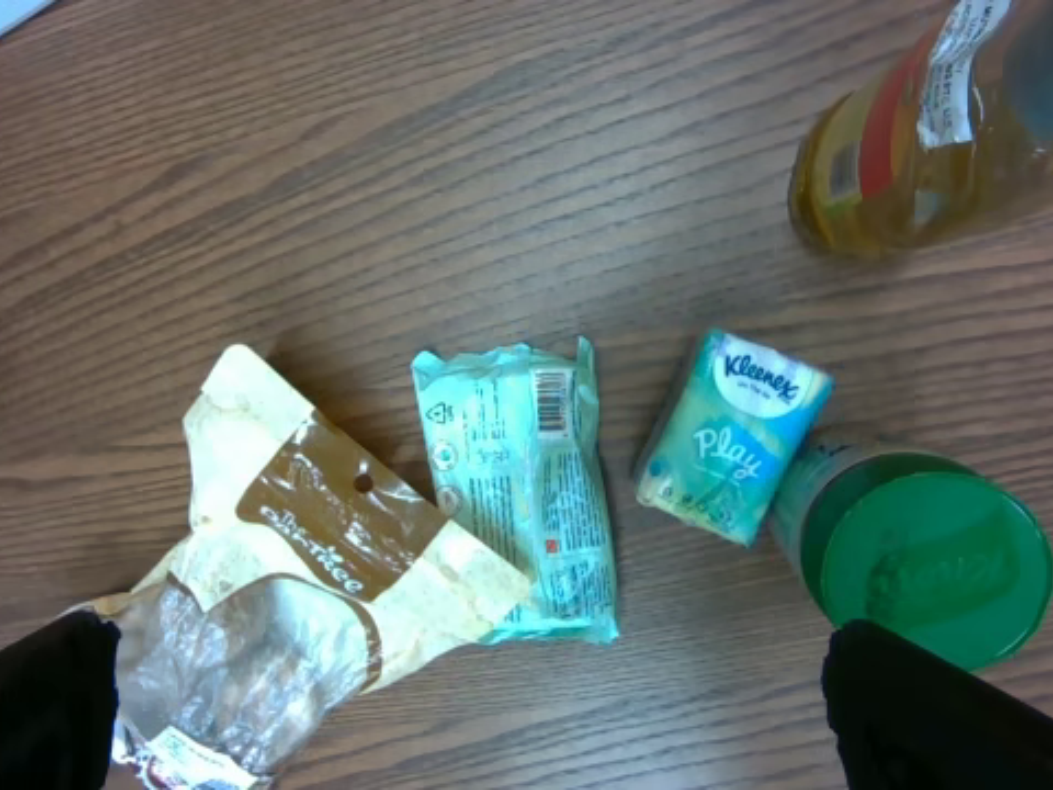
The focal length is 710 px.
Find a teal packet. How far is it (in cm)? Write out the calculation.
Pixel: (521, 488)
Edge pixels: (501, 348), (532, 640)
Apparent size = √((532 − 501)² + (640 − 348)²) = 294 px
Real size ≈ 12.3 cm
Depth = focal length × real size / apparent size = 710 × 12.3 / 294 = 29.7 cm
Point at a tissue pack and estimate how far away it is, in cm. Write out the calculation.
Pixel: (736, 435)
Edge pixels: (687, 523), (771, 349)
Apparent size = √((771 − 687)² + (523 − 349)²) = 193 px
Real size ≈ 7.4 cm
Depth = focal length × real size / apparent size = 710 × 7.4 / 193 = 27.2 cm
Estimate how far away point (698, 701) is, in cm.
31.5
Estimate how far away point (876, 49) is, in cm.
27.2
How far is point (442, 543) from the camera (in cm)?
28.2
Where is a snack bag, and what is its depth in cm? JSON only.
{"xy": [330, 549], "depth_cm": 28.5}
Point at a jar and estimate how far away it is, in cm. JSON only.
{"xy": [922, 560], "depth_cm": 21.3}
